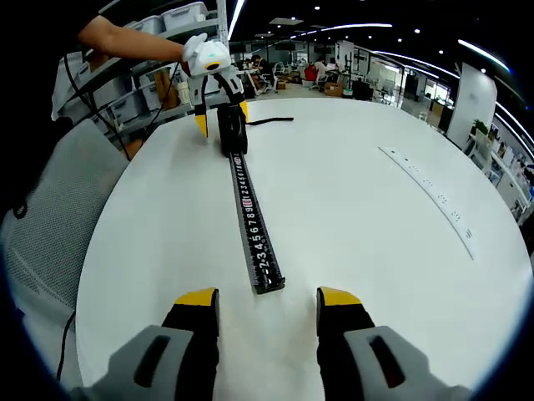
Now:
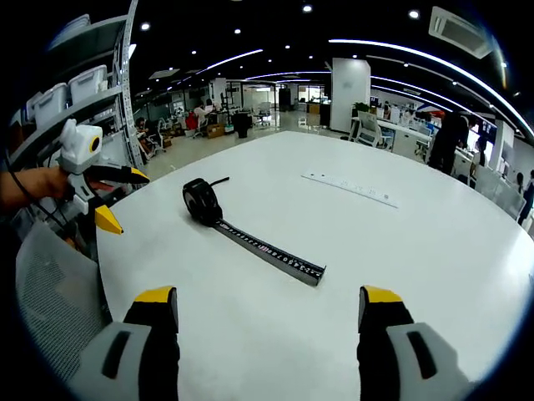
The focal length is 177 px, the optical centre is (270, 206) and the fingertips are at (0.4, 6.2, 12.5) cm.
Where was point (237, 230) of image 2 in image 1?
[244, 170]
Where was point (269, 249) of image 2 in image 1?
[253, 207]
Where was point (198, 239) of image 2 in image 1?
[207, 165]
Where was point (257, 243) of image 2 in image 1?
[247, 193]
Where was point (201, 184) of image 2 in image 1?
[233, 107]
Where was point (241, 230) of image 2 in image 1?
[249, 173]
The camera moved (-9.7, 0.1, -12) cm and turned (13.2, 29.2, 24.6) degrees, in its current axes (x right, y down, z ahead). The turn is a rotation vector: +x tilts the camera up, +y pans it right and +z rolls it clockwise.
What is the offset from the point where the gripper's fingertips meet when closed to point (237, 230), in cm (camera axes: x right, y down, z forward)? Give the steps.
Same point in image 1: (244, 170)
Lens distortion: small
Corrected for the turn = (244, 170) rotated by (-13.2, -29.2, -24.6) degrees = (130, 247)
Disparity in x = 130 − 237 = -107 px
Pixels from centre = 130 − 270 = -140 px
Depth = (focal length × move right − pixels from centre × move ahead) / disparity = (177 × (-9.7) − (-140) × (-12)) / (-107) = (-1716.9 − 1680) / (-107) = -3396.9 / (-107) = 31.7 cm
Right of the camera ≈ -6.0 cm
Down from the camera ≈ 4.5 cm
Offset = (right, down, depth) − fingertips = (-6.0, 4.5, 31.7) − (0.4, 6.2, 12.5) = (-6.4, -1.7, 19.2) cm
Between the fingers? no
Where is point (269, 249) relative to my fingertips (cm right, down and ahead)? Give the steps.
Same point in image 1: (253, 207)
Lens distortion: small
Corrected for the turn = (253, 207) rotated by (-13.2, -29.2, -24.6) degrees = (161, 284)
Disparity in x = 161 − 269 = -108 px
Pixels from centre = 161 − 270 = -109 px
Depth = (focal length × move right − pixels from centre × move ahead) / disparity = (177 × (-9.7) − (-109) × (-12)) / (-108) = (-1716.9 − 1308) / (-108) = -3024.9 / (-108) = 28.0 cm
Right of the camera ≈ -0.1 cm
Down from the camera ≈ 7.0 cm
Offset = (right, down, depth) − fingertips = (-0.1, 7.0, 28.0) − (0.4, 6.2, 12.5) = (-0.5, 0.8, 15.5) cm
Between the fingers? no
